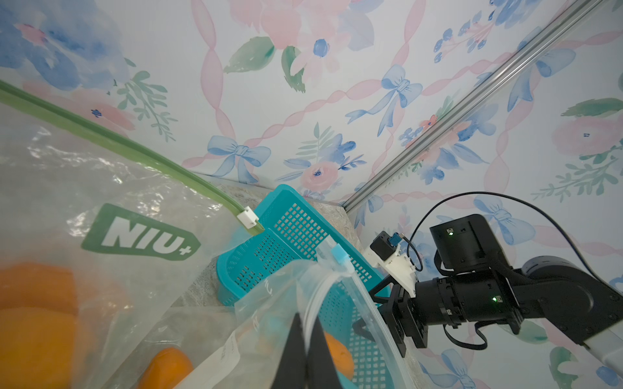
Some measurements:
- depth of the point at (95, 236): 12 cm.
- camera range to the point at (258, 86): 40 cm.
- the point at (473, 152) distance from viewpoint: 62 cm.
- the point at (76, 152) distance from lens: 11 cm.
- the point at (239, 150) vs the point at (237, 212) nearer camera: The point at (237, 212).
